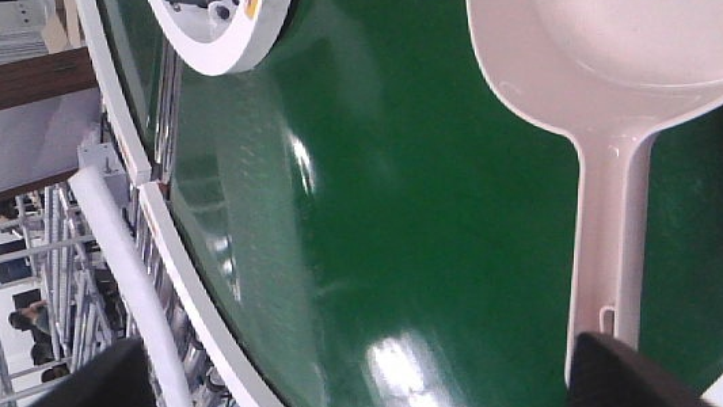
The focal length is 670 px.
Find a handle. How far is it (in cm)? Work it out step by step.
Location: (613, 160)
Edges: (575, 254), (642, 258)
Size in the image = √((642 − 575)² + (258 − 254)²) = 67 px
True size ≈ 2.9 cm
Depth = focal length × true size ÷ size in the image = 670 × 2.9 ÷ 67 = 29.0 cm
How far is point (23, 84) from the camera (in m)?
1.82
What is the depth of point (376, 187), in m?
0.62
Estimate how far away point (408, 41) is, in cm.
52.2
